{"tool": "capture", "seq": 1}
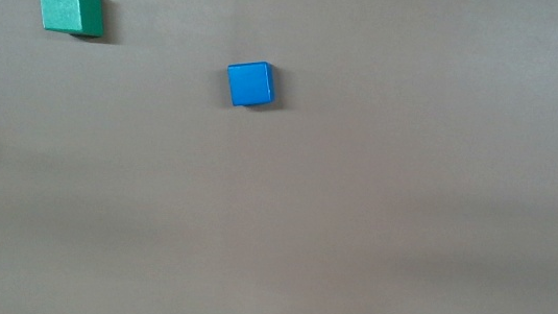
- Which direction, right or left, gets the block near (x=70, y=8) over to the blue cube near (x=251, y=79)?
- right
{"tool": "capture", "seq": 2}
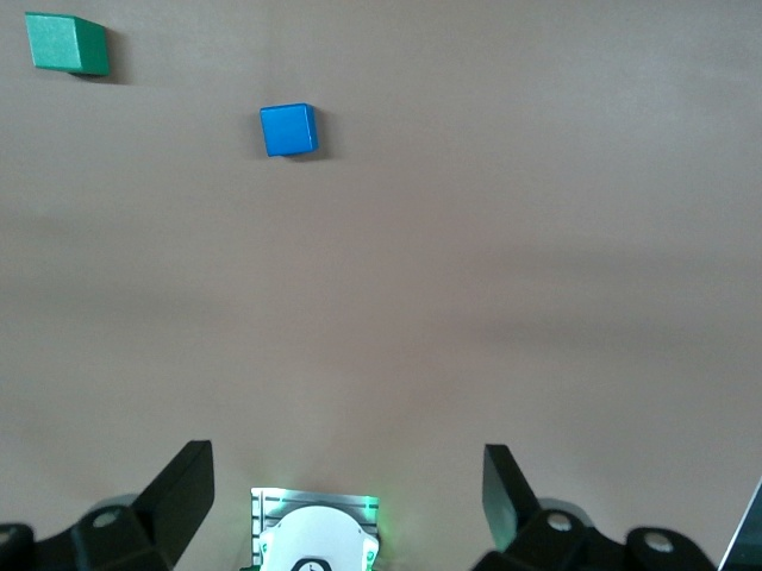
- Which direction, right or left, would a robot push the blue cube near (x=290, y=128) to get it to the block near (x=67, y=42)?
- left
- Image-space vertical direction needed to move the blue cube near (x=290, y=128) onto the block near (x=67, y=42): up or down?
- up
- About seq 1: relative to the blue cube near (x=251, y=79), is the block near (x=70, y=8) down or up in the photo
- up
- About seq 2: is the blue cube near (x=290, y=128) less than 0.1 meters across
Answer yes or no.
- yes
